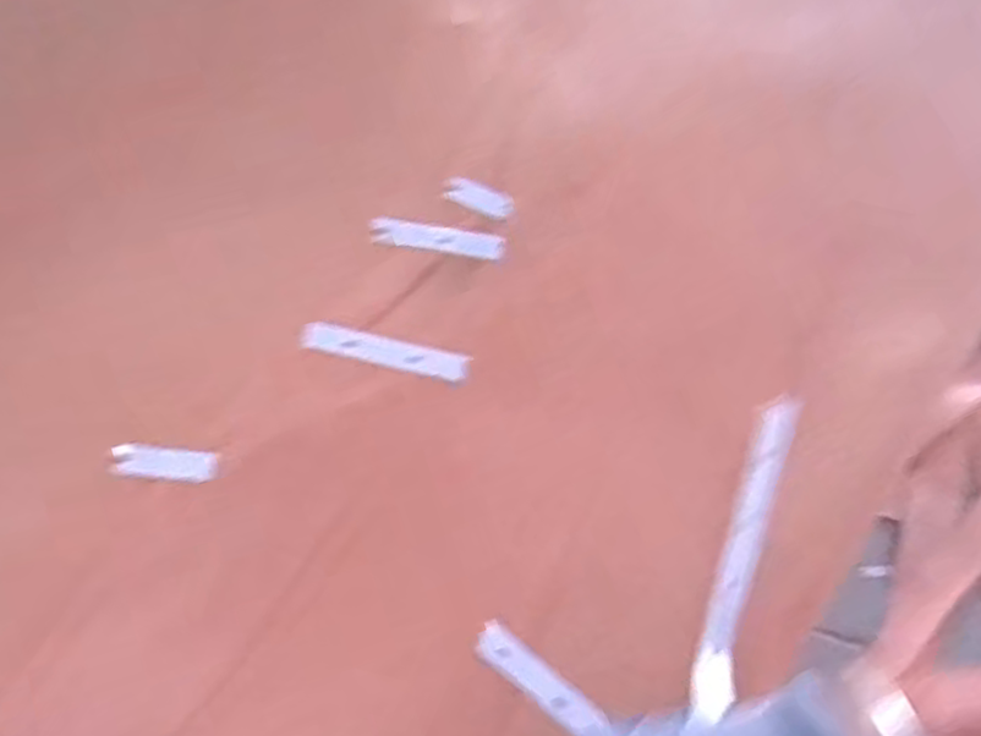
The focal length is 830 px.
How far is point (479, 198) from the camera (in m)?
0.443
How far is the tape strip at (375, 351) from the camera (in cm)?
41.5
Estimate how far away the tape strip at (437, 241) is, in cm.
43.7
